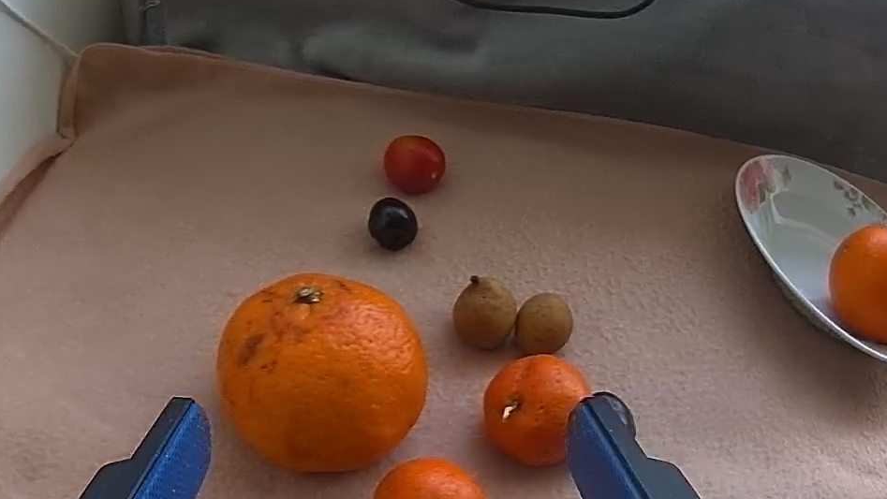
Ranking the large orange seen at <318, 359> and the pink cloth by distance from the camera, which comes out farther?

the pink cloth

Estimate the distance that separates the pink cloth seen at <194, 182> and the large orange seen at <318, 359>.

169 mm

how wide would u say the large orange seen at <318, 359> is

68 mm

